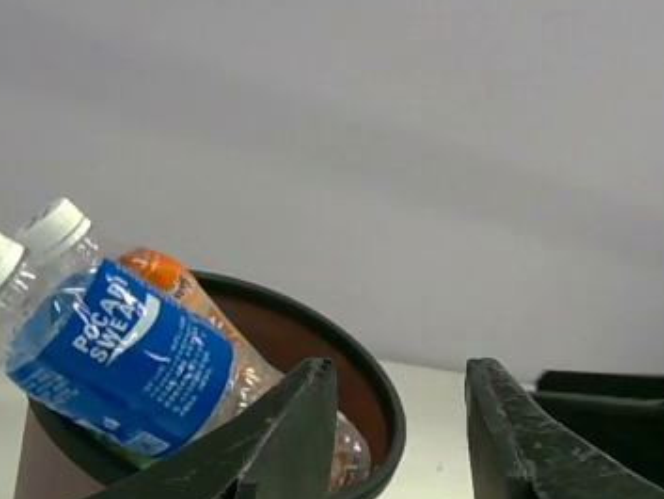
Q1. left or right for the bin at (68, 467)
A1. left

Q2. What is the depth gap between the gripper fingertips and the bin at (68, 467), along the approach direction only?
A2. 54 mm

